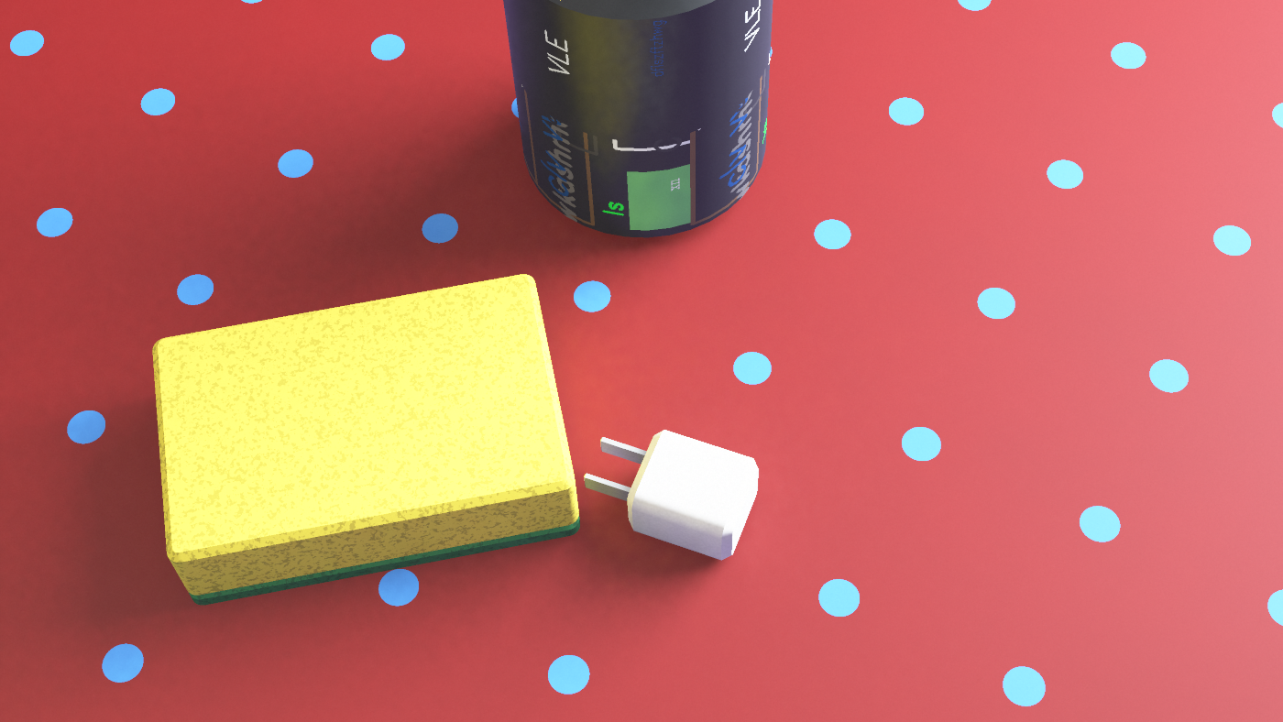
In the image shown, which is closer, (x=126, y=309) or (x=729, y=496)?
(x=729, y=496)

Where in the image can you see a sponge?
[361,440]

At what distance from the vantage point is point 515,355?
534 millimetres

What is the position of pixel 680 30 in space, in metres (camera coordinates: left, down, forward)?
(-0.011, -0.090, 0.505)

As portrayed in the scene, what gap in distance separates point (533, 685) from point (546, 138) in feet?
0.539

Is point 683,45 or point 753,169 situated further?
point 753,169

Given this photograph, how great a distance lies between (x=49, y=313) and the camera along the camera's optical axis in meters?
0.584

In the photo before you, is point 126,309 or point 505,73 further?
point 505,73

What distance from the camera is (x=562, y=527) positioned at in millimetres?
534

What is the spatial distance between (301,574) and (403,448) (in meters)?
0.047

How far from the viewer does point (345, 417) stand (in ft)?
1.722

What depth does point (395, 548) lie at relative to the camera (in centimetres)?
52.3

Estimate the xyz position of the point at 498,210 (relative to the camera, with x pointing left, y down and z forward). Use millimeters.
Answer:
(46, -49, 600)

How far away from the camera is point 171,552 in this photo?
1.657 ft

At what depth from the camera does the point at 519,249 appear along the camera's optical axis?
59.2 cm

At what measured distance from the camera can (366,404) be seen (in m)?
0.527

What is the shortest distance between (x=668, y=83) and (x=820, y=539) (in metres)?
0.138
